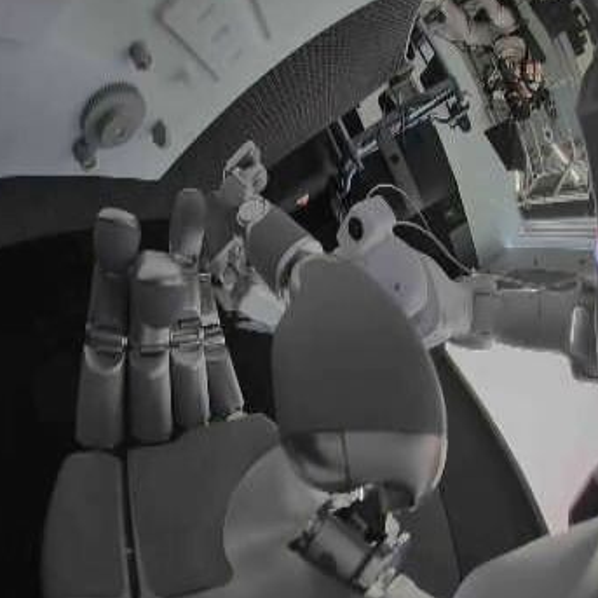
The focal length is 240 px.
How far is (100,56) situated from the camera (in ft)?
0.283

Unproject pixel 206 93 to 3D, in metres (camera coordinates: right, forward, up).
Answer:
(-0.095, 0.208, 0.186)

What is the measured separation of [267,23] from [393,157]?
972 millimetres

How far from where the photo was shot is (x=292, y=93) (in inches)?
12.95

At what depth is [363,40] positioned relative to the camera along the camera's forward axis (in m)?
0.284

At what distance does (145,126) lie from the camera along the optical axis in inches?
7.23

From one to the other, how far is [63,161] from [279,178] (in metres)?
1.310

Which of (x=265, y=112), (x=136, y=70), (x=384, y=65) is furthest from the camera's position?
(x=384, y=65)

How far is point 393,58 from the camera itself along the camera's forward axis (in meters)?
0.388

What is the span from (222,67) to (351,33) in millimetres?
207

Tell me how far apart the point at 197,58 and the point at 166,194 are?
0.866 ft

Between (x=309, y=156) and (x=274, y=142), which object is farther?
(x=309, y=156)

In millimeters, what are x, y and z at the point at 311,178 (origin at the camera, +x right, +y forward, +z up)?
(88, 1332, 567)

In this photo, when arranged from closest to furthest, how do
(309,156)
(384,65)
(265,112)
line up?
(265,112)
(384,65)
(309,156)

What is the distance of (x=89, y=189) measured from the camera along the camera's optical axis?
0.634 ft

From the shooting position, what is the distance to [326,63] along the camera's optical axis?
0.980 feet

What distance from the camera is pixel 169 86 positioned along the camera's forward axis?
0.532 ft

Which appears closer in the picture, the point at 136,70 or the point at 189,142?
the point at 136,70

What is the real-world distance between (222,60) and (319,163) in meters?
1.184

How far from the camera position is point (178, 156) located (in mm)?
284

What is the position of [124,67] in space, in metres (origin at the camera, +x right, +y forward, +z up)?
(-0.125, 0.109, 0.145)

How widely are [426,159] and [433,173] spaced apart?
0.062 m
